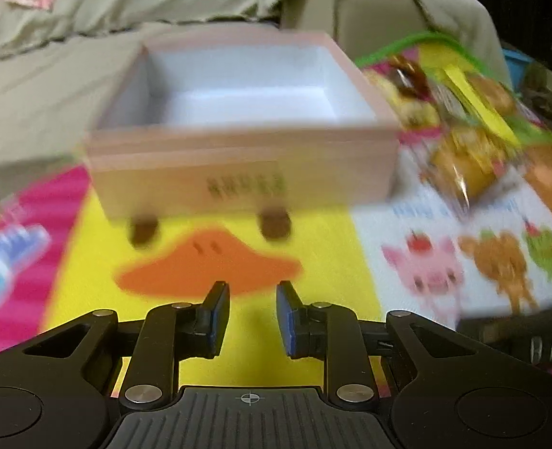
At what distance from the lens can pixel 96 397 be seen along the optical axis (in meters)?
0.06

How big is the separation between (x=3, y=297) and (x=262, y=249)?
0.17m

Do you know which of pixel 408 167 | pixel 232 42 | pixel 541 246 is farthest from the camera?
pixel 232 42

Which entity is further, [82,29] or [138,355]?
[82,29]

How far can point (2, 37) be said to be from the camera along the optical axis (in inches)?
30.41

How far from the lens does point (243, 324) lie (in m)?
0.18

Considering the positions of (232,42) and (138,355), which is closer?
(138,355)

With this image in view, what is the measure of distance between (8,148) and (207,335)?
582 millimetres

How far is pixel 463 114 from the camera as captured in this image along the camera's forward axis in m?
0.32

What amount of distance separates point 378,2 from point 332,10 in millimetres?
62

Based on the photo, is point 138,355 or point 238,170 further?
point 238,170

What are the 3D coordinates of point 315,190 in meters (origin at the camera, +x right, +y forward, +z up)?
(0.026, 0.231, 0.022)

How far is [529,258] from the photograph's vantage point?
0.22 metres

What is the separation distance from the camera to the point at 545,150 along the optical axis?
31.2cm

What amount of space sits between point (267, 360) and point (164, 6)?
995 mm

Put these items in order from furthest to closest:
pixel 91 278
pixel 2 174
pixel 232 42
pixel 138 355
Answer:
pixel 2 174
pixel 232 42
pixel 91 278
pixel 138 355

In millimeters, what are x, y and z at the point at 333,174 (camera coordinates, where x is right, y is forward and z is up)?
(36, 223, 31)

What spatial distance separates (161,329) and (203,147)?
0.441 feet

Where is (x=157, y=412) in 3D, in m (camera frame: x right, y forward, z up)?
(-0.020, 0.055, -0.033)

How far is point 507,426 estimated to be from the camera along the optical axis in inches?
1.85

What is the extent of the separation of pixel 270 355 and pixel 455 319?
109mm

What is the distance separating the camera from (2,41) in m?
0.78

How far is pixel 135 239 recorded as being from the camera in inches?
8.65
